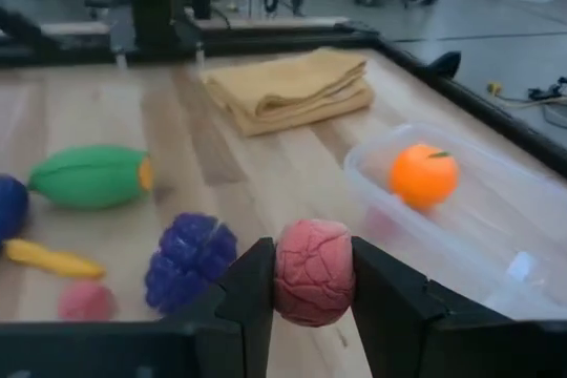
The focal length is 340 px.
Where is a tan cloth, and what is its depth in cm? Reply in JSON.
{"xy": [281, 93], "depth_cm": 36.9}
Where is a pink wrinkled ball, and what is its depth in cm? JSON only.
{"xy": [314, 281], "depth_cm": 9.0}
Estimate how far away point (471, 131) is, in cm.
41.5
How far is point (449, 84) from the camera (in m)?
0.475
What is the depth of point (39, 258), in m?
0.225
